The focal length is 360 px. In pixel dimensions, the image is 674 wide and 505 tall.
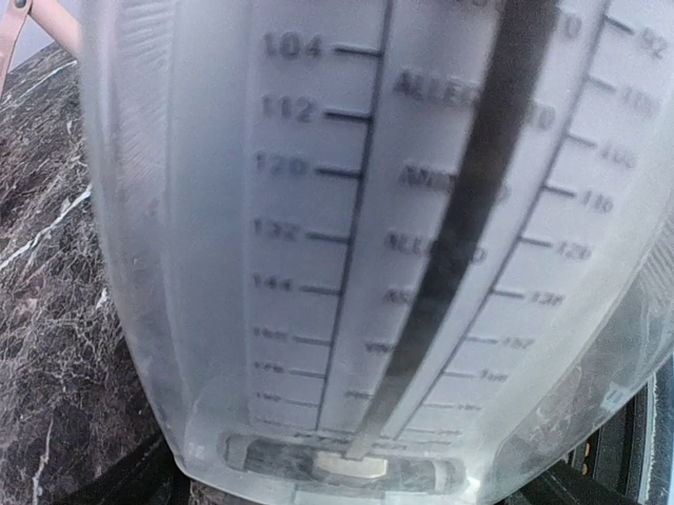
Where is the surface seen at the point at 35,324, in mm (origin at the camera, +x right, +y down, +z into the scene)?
(-165, 40, 154)

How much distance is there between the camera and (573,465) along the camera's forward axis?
128 mm

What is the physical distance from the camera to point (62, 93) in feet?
0.943

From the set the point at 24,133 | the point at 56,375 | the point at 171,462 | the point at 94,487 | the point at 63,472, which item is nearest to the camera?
the point at 94,487

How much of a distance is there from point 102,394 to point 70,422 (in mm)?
24

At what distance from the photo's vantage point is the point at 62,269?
0.574ft

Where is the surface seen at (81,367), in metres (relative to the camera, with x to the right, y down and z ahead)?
(-0.124, 0.057, 0.146)

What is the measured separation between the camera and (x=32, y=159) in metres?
0.228

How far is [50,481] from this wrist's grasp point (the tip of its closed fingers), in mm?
146

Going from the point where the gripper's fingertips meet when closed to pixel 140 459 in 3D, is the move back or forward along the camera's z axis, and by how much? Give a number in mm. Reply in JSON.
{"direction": "back", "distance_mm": 22}

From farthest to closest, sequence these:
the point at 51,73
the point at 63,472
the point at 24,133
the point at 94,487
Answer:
the point at 51,73 > the point at 24,133 > the point at 63,472 > the point at 94,487

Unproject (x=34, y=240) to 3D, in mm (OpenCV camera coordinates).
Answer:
(-195, -9, 185)

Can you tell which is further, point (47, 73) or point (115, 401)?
point (47, 73)

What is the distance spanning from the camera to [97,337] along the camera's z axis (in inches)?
6.13

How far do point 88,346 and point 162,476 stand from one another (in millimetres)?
107

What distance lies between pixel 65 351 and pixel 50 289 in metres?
0.044

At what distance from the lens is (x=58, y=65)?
1.074ft

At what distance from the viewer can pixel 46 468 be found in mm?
114

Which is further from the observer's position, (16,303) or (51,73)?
(51,73)

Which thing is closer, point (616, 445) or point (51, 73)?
point (616, 445)

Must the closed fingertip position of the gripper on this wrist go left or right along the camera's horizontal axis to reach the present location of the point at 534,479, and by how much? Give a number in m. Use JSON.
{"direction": "right", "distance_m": 0.047}

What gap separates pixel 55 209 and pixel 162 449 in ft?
0.669

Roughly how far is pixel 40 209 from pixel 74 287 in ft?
0.276

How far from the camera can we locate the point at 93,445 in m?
0.126

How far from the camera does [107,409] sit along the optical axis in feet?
0.448

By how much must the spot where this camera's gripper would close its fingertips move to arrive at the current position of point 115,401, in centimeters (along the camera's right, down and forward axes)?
(-10.2, 1.5, 4.7)
